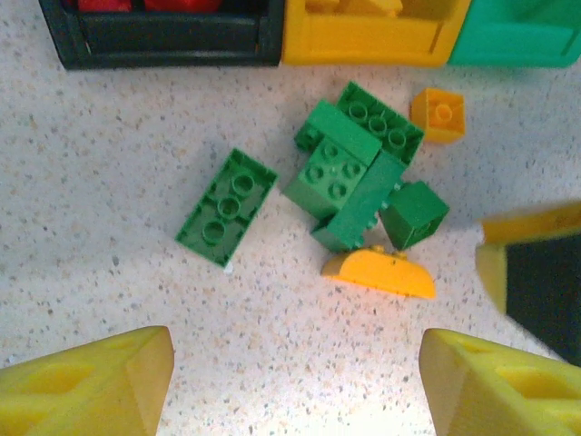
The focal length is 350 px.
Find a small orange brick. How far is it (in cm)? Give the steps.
Location: (438, 113)
Endpoints: (409, 115), (465, 115)
Size in the image = 465 - 409 = 56 px
Actual size ~ 3.8 cm
Depth = focal length * actual size / size in the image = 350 * 3.8 / 56 = 23.8 cm
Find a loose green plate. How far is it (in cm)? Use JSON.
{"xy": [228, 207], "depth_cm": 20.4}
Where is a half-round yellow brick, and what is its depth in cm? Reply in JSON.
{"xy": [381, 273], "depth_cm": 20.6}
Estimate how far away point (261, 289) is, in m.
0.219
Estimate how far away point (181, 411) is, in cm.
19.6
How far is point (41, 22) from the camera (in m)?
0.213
